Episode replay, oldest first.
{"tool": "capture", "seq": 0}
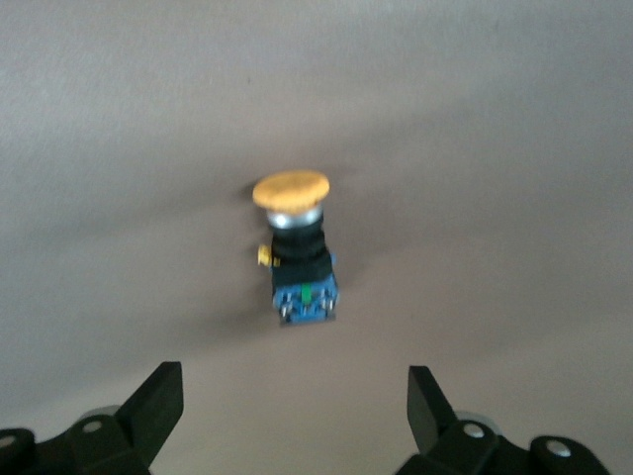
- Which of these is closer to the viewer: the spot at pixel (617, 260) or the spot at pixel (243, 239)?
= spot at pixel (243, 239)
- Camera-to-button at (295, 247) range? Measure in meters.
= 0.198
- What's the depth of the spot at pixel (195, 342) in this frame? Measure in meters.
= 0.243
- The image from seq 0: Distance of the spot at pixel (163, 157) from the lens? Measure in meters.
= 0.196
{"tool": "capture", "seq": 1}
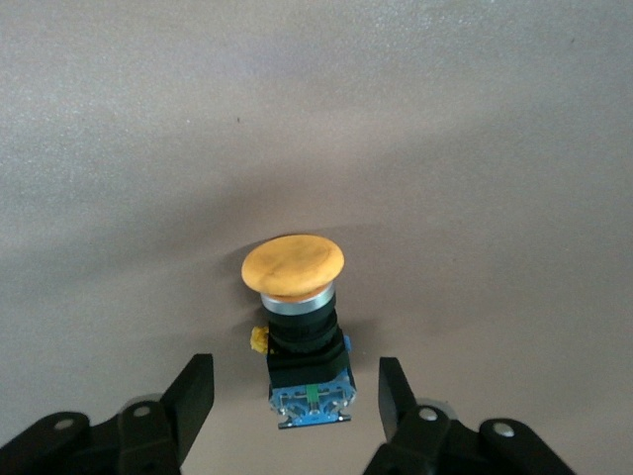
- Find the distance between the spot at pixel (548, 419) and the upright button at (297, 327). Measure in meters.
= 0.167
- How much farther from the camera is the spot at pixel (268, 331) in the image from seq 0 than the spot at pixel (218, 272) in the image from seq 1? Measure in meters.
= 0.082
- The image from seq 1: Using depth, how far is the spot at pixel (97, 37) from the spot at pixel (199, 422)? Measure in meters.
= 0.139
